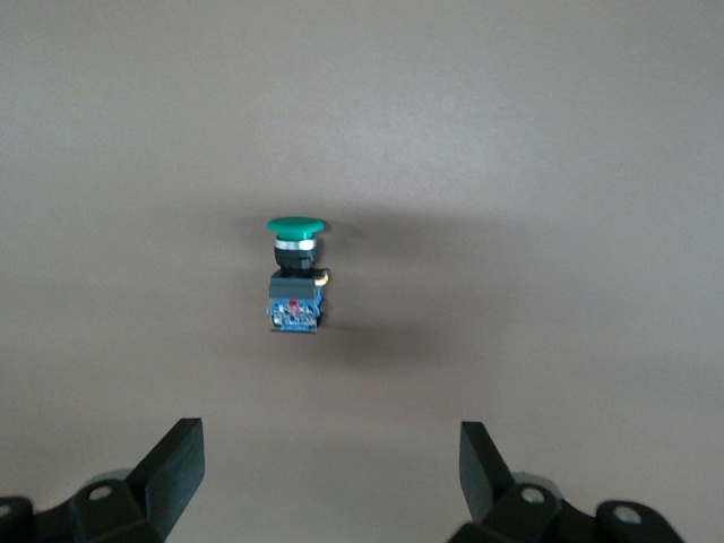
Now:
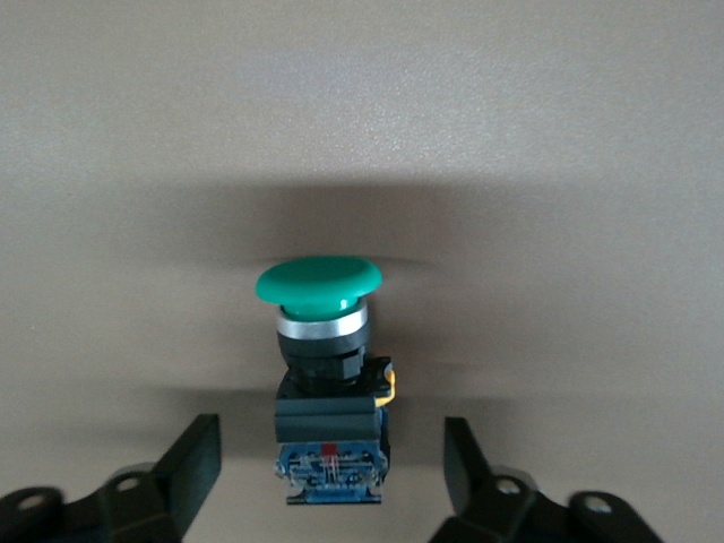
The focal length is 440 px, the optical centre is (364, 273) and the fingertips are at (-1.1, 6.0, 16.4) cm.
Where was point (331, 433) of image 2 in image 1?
[294, 295]
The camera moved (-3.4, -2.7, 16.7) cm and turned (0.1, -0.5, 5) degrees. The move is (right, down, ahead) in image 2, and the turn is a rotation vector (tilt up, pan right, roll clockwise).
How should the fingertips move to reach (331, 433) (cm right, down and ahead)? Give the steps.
Match in image 1: (294, 295)
Lens distortion: small
Without the rotation = (294, 295) rotated by (-0.1, 0.5, -5) degrees = (300, 302)
Shift in y = 302 - 433 = -131 px
Pixels from centre = 302 - 273 = 29 px
Depth = (focal length * move down - pixels from centre * move ahead) / shift = (440 * (-2.7) - 29 * 16.7) / (-131) = (-1188 - 484.3) / (-131) = -1672.3 / (-131) = 12.8 cm
Right of the camera = (x - centre x) * depth / focal length = (331 - 364) * 12.8 / 440 = -1.0 cm
Down from the camera = (y - centre y) * depth / focal length = (433 - 273) * 12.8 / 440 = 4.7 cm
From the fingertips = (right, down, depth) - fingertips = (-1.0, 4.7, 12.8) - (-1.1, 6.0, 16.4) = (0.1, -1.3, -3.6) cm
Between the fingers? maybe
